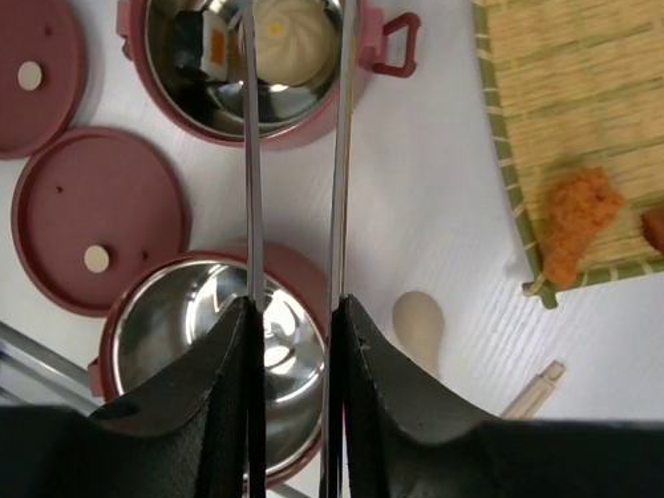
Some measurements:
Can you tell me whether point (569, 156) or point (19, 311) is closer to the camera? Point (569, 156).
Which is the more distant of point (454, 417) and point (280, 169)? Point (280, 169).
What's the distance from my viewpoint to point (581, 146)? 13.0 in.
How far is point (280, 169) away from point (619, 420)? 11.2 in.
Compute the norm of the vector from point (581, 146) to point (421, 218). 4.3 in.
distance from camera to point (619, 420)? 14.0 in.
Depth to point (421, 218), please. 14.1 in.
